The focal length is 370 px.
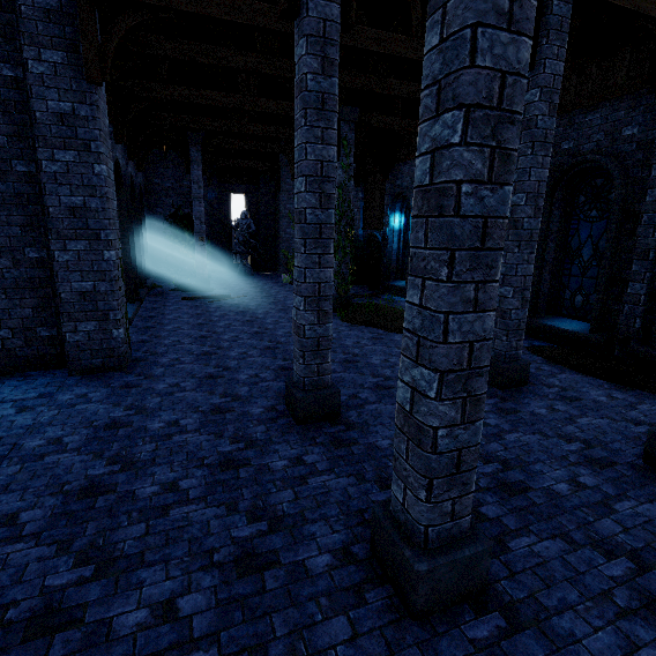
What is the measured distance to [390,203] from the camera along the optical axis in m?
16.7

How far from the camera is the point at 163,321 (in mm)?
11632

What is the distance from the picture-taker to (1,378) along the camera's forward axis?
7099mm

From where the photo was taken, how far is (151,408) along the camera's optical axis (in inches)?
238

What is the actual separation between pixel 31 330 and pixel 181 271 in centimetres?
1514

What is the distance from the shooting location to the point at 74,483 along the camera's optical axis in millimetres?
4249

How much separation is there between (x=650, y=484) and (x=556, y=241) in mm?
7202

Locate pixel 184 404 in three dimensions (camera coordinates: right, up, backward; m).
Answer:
(-2.41, -1.27, -6.19)

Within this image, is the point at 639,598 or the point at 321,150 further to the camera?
the point at 321,150

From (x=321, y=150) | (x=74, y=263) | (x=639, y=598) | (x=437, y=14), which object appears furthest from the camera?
(x=74, y=263)

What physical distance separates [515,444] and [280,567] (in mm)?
3688

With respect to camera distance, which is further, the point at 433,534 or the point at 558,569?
the point at 558,569

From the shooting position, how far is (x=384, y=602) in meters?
3.01

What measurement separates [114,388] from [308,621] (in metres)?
5.51

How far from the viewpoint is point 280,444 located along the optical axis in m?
5.14

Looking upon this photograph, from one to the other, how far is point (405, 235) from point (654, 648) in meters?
15.7

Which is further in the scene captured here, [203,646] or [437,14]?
[203,646]

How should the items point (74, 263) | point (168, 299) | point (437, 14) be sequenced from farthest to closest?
point (168, 299)
point (74, 263)
point (437, 14)

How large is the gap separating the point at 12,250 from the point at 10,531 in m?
5.51

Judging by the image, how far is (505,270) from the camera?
6.82 meters

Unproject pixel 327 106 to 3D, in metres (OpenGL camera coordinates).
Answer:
(-0.01, 2.88, -4.70)

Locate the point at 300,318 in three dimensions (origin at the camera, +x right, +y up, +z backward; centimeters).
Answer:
(-40, 15, -536)

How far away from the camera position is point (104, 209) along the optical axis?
6.74 meters
